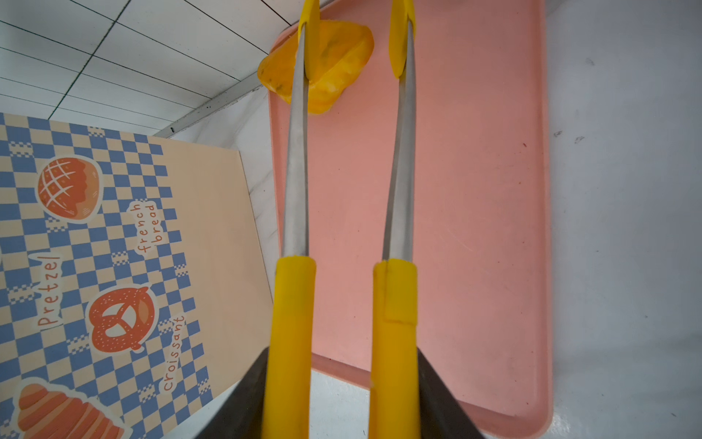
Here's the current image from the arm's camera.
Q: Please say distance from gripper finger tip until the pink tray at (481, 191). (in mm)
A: ~172 mm.
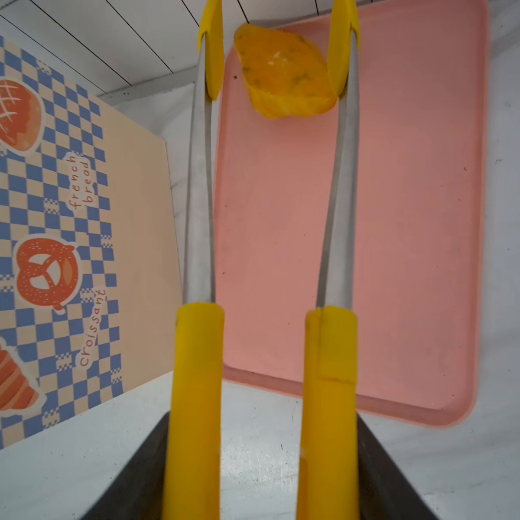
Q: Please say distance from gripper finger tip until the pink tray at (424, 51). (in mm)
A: ~343 mm.
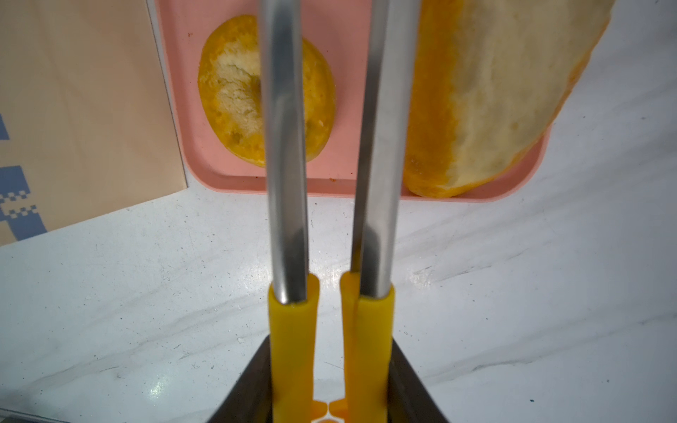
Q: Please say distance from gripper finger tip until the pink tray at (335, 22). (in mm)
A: ~185 mm.
